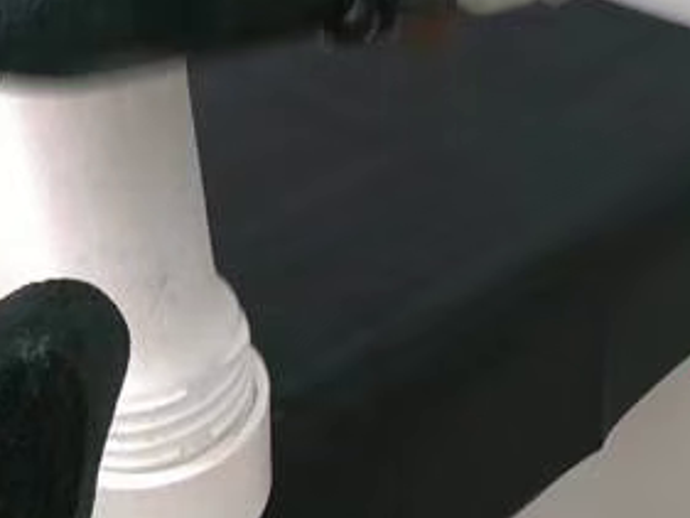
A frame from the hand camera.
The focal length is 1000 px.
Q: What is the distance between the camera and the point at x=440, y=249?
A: 376 mm
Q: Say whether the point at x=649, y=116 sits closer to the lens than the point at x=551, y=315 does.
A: No
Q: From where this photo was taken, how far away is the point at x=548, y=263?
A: 376 mm
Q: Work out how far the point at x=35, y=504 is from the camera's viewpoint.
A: 80 mm
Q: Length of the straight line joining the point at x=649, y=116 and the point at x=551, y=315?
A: 129 mm
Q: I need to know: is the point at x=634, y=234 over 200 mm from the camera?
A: Yes
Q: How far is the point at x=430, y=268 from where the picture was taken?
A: 366 mm
